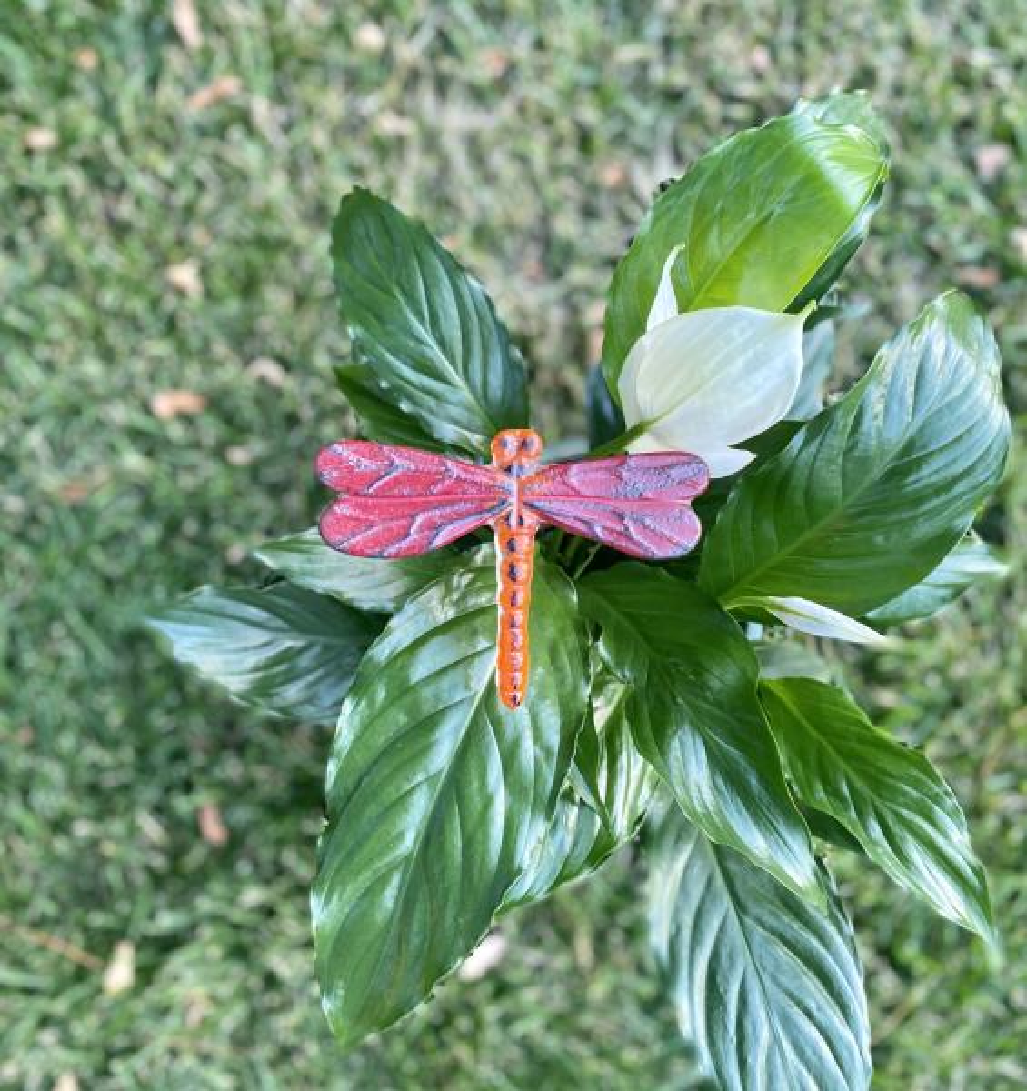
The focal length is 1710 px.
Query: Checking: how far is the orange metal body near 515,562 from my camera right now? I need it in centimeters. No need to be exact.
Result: 59 centimeters
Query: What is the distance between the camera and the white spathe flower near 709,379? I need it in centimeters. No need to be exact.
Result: 58 centimeters
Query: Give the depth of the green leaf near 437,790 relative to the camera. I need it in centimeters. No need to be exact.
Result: 60 centimeters
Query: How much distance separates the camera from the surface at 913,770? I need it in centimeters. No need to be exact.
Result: 61 centimeters
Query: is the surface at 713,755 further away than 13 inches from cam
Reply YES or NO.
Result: YES
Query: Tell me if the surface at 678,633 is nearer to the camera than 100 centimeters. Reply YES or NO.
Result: YES
